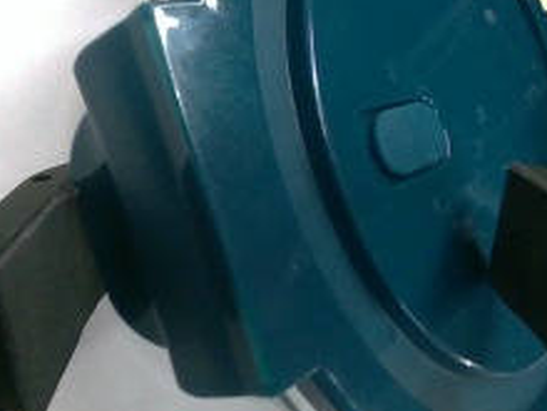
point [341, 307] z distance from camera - 8 centimeters.
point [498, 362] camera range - 10 centimeters.
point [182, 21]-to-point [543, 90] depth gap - 8 centimeters.
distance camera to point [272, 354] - 7 centimeters.
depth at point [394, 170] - 9 centimeters.
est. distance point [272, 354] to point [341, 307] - 2 centimeters.
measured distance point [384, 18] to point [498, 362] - 7 centimeters.
